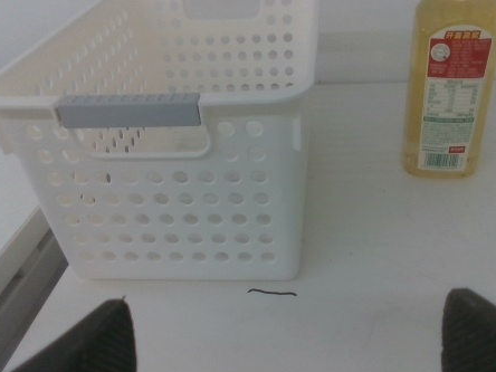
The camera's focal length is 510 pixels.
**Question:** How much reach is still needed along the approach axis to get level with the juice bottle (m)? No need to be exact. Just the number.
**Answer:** 0.27

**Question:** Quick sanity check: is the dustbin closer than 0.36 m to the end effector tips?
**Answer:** Yep

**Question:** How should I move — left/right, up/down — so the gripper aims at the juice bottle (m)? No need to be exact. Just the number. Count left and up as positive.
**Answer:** [-0.13, +0.01]

